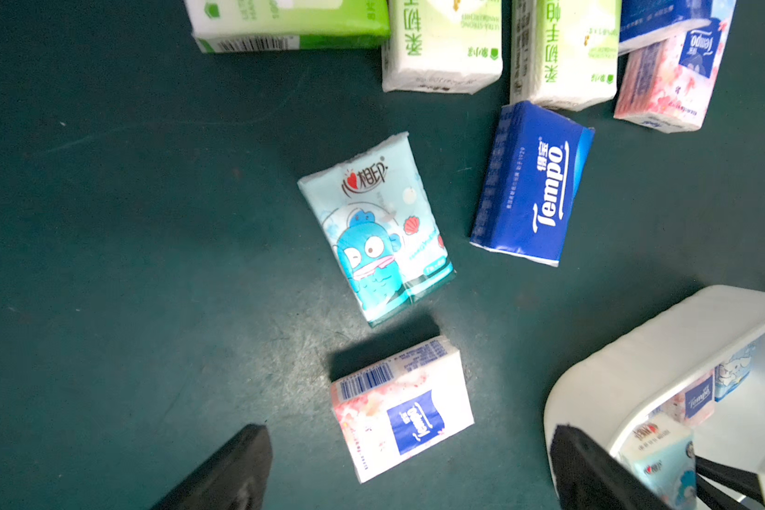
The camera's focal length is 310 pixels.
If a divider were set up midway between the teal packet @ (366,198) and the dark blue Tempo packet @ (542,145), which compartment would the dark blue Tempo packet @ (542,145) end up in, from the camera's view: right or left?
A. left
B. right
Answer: B
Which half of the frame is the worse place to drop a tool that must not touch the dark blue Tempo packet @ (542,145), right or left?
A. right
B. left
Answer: A
